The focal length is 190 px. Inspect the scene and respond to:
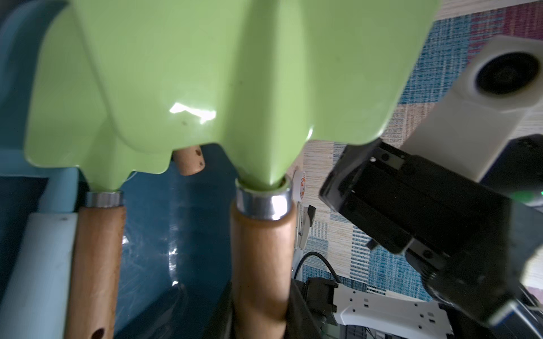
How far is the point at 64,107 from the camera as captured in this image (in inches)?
3.49

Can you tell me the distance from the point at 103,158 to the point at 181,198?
3.12 inches

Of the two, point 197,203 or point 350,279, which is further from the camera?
point 350,279

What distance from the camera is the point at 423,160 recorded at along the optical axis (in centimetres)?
13.8

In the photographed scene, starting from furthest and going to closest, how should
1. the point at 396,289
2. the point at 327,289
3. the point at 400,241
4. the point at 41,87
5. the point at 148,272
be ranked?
the point at 396,289 → the point at 327,289 → the point at 148,272 → the point at 400,241 → the point at 41,87

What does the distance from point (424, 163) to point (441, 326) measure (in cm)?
37.8

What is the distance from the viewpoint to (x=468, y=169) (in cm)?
13.1

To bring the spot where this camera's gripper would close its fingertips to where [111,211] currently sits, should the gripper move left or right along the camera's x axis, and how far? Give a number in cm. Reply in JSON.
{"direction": "left", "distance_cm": 8.9}

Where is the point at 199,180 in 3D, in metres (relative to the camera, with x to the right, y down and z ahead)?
(-0.060, 0.014, 0.179)

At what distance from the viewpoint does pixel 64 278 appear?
9.8cm

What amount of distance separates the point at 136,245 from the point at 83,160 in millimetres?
75

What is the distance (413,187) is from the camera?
0.141 m

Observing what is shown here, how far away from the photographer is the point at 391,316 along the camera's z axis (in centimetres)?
35.8

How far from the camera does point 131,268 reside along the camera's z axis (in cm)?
14.7

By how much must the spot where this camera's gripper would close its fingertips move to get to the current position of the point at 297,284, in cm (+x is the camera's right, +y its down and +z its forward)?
(9.7, 25.9, 42.7)

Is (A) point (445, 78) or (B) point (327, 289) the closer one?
(B) point (327, 289)

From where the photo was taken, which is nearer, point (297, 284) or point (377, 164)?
point (377, 164)

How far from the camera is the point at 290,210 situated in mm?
61

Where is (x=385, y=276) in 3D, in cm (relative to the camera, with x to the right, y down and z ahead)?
(41.0, 35.1, 63.1)

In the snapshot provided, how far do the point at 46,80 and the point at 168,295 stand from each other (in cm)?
17.6

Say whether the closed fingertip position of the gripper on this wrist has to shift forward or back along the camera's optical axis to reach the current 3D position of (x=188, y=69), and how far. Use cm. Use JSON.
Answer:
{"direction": "back", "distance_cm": 5.5}

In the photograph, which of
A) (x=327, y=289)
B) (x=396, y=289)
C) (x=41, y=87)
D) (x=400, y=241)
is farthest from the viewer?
(x=396, y=289)

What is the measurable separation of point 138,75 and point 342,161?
12.3cm

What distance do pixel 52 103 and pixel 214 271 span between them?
0.523 feet

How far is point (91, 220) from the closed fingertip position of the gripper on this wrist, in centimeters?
9.8

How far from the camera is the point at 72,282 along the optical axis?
10.3 cm

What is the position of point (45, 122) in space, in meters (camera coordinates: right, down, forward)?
(-0.100, -0.018, 0.087)
